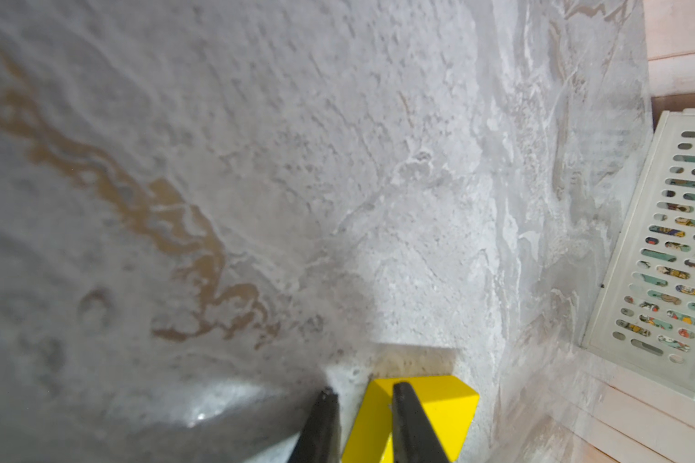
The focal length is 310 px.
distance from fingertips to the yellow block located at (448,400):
0.040 m.
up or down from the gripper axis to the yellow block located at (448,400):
Down.
